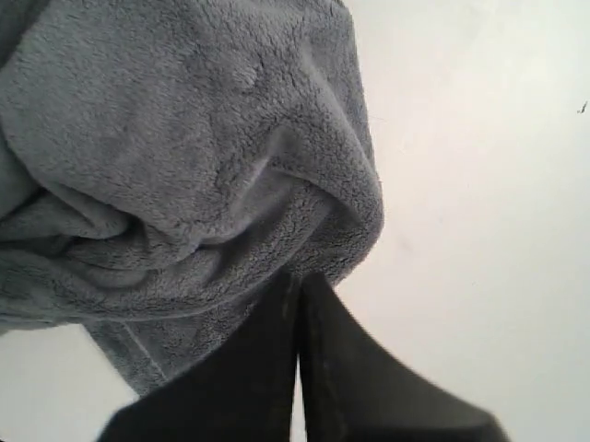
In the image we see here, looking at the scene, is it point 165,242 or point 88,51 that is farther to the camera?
point 165,242

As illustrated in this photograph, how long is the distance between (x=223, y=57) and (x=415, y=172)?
153mm

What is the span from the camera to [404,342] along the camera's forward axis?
313 millimetres

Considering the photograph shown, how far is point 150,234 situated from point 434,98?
17.8cm

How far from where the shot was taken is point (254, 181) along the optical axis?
20.5cm

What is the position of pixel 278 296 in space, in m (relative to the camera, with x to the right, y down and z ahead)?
(-0.003, 0.021, 0.100)

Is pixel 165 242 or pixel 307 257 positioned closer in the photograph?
pixel 165 242

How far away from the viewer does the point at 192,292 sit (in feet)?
0.80

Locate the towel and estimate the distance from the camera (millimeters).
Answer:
[185,148], 181 millimeters

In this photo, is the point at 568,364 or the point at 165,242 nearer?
the point at 165,242

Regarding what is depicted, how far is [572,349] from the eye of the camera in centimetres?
32.6

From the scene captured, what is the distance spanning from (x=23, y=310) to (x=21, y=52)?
0.12 m

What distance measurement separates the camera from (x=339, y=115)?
0.20 meters

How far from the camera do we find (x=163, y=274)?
242 mm

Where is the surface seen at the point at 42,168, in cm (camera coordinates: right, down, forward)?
(-9.8, -1.4, 18.0)

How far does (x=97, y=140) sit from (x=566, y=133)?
26.7cm

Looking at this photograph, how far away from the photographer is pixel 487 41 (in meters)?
0.26

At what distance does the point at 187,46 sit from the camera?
0.17 metres
